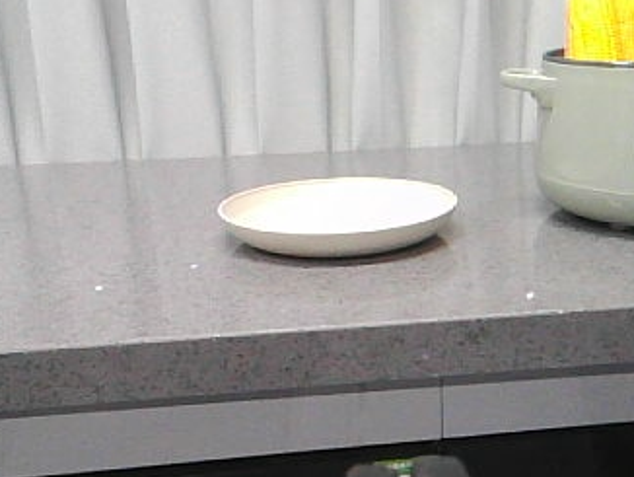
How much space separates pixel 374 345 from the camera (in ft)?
1.96

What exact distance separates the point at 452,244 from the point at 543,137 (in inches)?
5.11

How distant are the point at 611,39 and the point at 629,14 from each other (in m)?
0.05

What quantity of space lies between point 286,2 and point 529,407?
27.06 inches

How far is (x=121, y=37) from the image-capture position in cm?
118.2

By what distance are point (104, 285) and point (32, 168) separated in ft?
1.72

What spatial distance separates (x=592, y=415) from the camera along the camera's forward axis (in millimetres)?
628

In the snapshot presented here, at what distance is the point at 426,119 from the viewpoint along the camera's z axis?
121.9cm

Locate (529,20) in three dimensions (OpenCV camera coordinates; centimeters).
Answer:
(26.1, -26.7, 118.2)

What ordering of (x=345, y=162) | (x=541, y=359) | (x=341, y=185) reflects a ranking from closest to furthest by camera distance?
(x=541, y=359), (x=341, y=185), (x=345, y=162)

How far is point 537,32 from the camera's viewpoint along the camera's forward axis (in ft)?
3.88

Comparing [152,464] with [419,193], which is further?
[419,193]

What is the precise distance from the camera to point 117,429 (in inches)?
23.96

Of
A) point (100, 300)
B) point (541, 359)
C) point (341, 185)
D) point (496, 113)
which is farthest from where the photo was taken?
point (496, 113)

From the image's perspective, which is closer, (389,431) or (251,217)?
(389,431)

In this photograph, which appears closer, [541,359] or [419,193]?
[541,359]

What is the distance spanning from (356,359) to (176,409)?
0.383ft

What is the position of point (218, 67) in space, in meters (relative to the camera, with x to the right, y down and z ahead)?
(-0.118, -0.208, 1.202)

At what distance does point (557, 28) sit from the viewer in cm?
117.6

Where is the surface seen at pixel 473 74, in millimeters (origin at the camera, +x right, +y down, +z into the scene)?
(192, -201, 1184)

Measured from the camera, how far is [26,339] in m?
0.60

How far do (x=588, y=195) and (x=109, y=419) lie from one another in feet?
1.31

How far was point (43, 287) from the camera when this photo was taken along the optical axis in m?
0.71
